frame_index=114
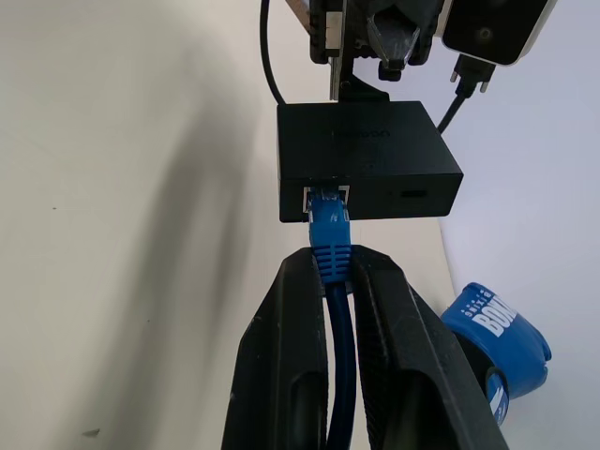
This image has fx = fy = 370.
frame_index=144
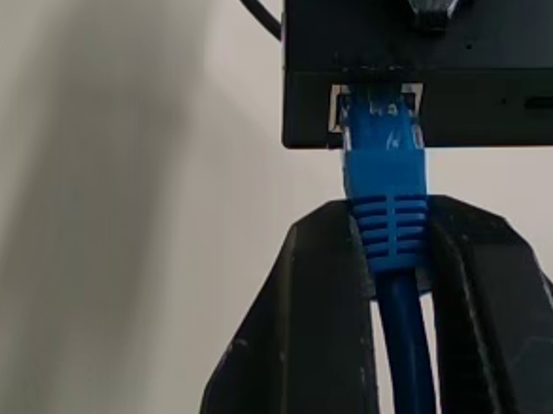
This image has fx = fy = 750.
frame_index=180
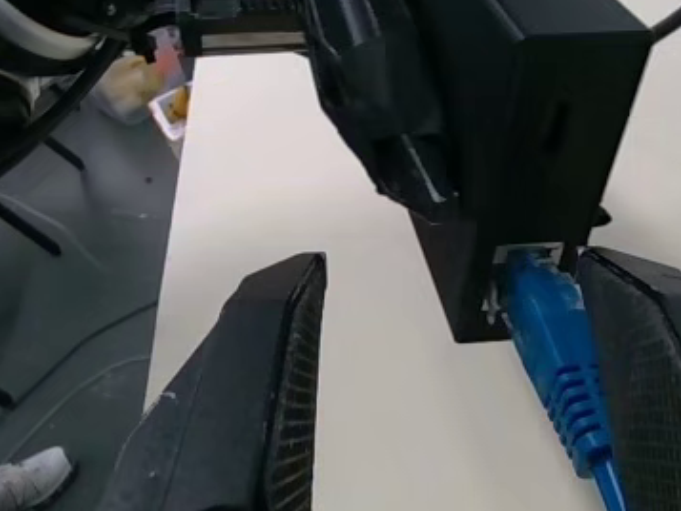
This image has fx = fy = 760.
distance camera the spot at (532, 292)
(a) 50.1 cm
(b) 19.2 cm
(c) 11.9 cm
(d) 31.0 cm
c
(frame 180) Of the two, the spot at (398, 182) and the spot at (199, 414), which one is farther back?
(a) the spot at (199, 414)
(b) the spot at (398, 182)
b
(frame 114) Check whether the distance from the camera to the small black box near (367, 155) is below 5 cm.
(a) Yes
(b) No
b
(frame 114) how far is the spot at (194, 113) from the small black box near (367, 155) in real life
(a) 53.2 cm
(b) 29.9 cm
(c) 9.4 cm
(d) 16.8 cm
d
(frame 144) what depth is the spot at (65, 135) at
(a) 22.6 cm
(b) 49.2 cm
a
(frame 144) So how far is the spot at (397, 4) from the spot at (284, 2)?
1.7 cm
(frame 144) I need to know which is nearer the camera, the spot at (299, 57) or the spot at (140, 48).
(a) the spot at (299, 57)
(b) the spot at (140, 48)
a
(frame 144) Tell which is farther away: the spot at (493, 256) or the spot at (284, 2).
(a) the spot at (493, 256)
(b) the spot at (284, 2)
b
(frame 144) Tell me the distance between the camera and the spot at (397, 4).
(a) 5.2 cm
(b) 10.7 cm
b
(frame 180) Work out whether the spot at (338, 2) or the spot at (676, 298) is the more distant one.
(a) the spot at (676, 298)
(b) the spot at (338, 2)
b
